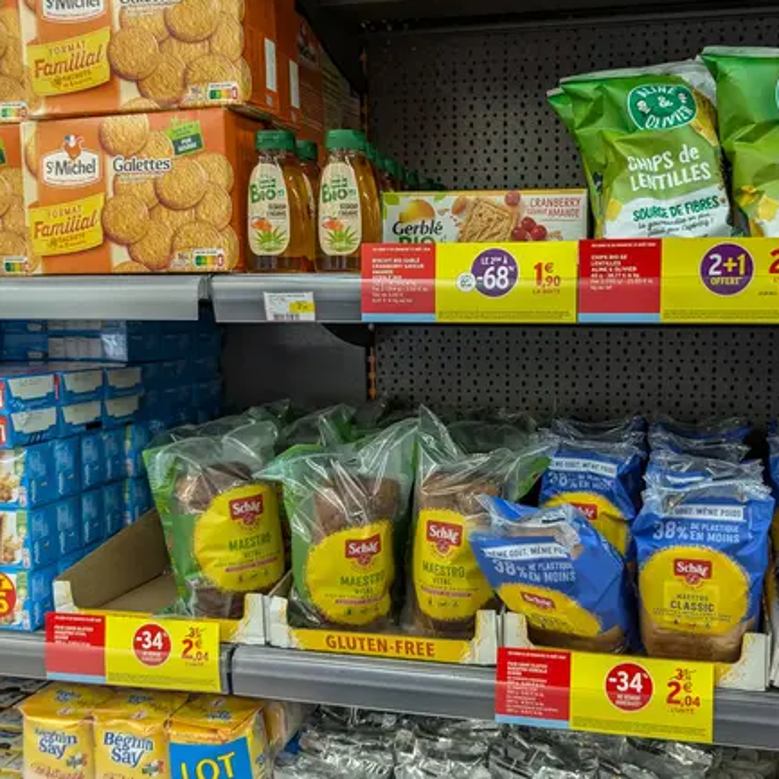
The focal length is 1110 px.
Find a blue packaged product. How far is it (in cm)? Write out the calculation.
Pixel: (702, 567)
Edges: (684, 659), (720, 481)
Apparent size = √((720 - 684)² + (659 - 481)²) = 182 px
Physical size ≈ 15.8 cm
Depth = focal length × physical size / apparent size = 1110 × 15.8 / 182 = 96.4 cm
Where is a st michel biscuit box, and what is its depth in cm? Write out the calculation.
Pixel: (137, 191)
Edges: (26, 204), (247, 179)
Apparent size = √((247 - 26)² + (204 - 179)²) = 222 px
Physical size ≈ 21.6 cm
Depth = focal length × physical size / apparent size = 1110 × 21.6 / 222 = 108.0 cm
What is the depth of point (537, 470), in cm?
107.8
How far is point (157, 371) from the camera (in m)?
1.280
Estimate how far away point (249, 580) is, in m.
1.098
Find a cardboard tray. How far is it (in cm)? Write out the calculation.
Pixel: (380, 641)
Edges: (267, 625), (497, 650)
Apparent size = √((497 - 267)² + (650 - 625)²) = 231 px
Physical size ≈ 21.6 cm
Depth = focal length × physical size / apparent size = 1110 × 21.6 / 231 = 103.8 cm
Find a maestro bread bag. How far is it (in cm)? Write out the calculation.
Pixel: (459, 520)
Edges: (432, 634), (481, 427)
Apparent size = √((481 - 432)² + (634 - 427)²) = 213 px
Physical size ≈ 20.0 cm
Depth = focal length × physical size / apparent size = 1110 × 20.0 / 213 = 104.2 cm
